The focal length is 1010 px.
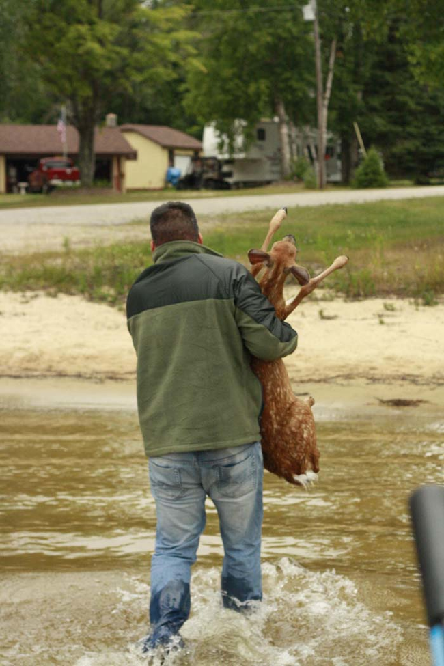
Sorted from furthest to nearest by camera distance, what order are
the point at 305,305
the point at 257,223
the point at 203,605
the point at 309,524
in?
1. the point at 257,223
2. the point at 305,305
3. the point at 309,524
4. the point at 203,605

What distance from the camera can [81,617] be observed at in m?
5.26

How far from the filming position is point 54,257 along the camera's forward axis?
1681cm

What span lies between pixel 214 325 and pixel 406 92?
4885cm

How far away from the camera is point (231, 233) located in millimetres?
19297

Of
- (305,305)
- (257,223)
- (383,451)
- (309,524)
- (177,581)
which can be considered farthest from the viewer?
(257,223)

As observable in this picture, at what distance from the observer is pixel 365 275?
14.9m

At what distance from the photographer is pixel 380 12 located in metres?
18.6

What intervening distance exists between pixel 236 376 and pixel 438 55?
15.0 metres

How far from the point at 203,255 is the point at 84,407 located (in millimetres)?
6372

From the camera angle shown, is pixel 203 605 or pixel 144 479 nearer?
pixel 203 605

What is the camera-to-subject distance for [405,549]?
5965mm

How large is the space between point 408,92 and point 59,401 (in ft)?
142

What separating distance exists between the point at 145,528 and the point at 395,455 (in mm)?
2486

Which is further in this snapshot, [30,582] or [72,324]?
[72,324]

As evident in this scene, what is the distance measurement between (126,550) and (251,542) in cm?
197

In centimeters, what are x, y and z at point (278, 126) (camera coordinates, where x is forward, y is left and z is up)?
(5853, -328, 1201)

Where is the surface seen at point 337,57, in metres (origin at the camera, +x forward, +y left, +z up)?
(53.62, -6.18, 14.72)

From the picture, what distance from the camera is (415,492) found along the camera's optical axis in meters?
1.28

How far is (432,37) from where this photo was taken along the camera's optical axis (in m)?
18.5

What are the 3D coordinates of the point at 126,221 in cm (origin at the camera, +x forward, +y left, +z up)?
(2172, 207, 241)

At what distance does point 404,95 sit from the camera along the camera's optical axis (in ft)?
165
